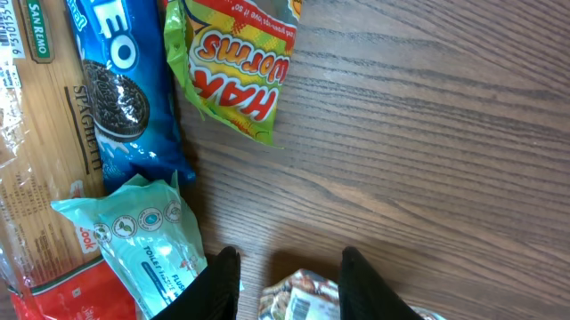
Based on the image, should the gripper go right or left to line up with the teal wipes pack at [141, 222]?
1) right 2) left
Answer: 2
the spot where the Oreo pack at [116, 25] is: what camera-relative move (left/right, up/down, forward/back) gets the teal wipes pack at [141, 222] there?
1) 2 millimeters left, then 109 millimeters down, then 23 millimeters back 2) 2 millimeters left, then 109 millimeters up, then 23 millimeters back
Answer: 2
